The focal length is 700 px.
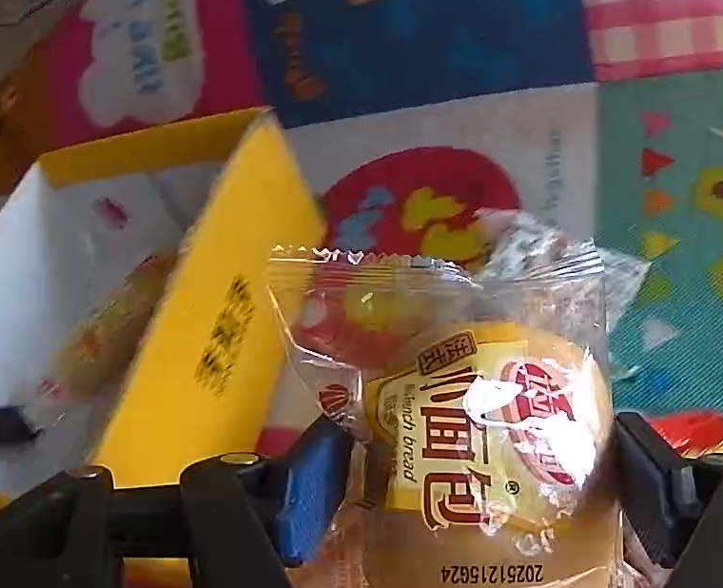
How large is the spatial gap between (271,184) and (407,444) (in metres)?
0.21

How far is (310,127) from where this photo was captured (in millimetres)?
414

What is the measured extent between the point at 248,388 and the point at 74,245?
0.572ft

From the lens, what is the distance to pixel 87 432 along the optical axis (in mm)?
324

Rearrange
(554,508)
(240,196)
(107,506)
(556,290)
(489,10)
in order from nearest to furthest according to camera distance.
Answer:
(107,506)
(554,508)
(556,290)
(240,196)
(489,10)

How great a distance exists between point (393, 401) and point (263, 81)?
0.33 m

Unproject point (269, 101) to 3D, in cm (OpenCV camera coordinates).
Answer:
(-5.8, -11.6, 42.1)

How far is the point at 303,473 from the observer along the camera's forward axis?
10.7 cm

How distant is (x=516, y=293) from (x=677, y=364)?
0.451 feet

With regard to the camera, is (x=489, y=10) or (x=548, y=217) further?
(x=489, y=10)

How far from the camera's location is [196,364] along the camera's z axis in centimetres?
25.8

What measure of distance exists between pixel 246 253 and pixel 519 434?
196 mm

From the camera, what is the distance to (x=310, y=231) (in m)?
0.34

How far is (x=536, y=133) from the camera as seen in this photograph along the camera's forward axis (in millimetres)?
338

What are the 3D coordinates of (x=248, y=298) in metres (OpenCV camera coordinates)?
(-0.047, 0.002, 0.294)

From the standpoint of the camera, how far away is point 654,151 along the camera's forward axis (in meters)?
0.30

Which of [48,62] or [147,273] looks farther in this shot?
[48,62]

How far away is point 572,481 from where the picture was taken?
11.2 cm

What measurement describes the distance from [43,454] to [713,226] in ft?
1.07

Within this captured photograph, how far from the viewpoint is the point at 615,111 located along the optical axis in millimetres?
322

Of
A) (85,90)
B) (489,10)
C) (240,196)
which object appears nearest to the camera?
(240,196)

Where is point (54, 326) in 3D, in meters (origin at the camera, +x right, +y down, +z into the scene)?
(-0.175, 0.020, 0.376)

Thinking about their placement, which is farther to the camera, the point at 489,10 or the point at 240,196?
the point at 489,10
